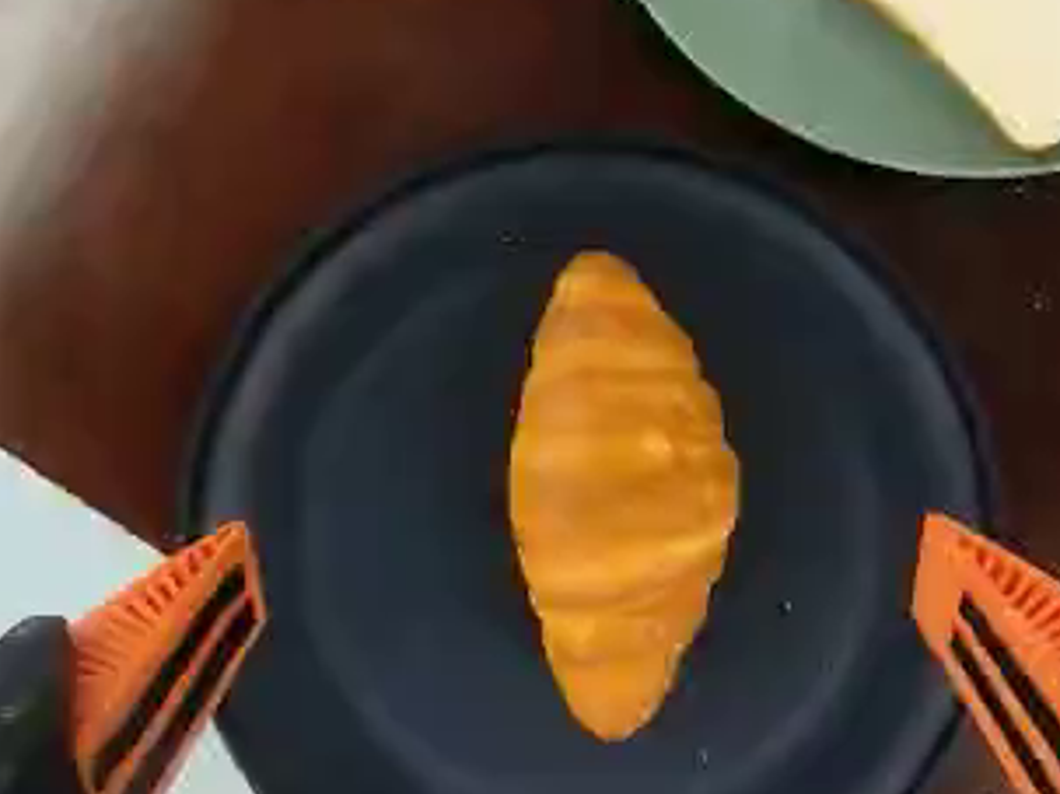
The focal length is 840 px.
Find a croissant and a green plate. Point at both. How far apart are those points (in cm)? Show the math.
Croissant: at (617, 463), depth ≈ 22.7 cm
Green plate: at (757, 15), depth ≈ 27.4 cm
Gap in the image plane ≈ 15.0 cm
Depth gap = 27.4 − 22.7 = 4.7 cm
Straight-line distance = √(gap in the image plane² + depth gap²) = √(15.0² + 4.7²) = 15.7 cm
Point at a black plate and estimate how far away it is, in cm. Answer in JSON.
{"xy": [393, 722], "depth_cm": 27.2}
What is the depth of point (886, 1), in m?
0.251
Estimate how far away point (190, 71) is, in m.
0.287
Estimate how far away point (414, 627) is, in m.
0.275
